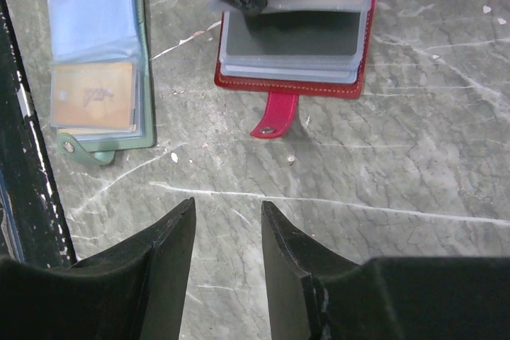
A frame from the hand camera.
**Judging by the image, how wide do you think the tan-orange card near (92,86) is (cm)? Return JSON.**
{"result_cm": 5.5}

**How far apart, point to point, are the card holder near (102,105) and the tan-orange card near (92,86) (cm)? Return JSON.**
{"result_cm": 2.0}

**How far away from the viewer does the tan-orange card near (92,86) sit (cm)? Return JSON.**
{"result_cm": 26.4}

**Say the depth of the card holder near (102,105). Use cm. Return JSON.**
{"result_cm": 26.2}

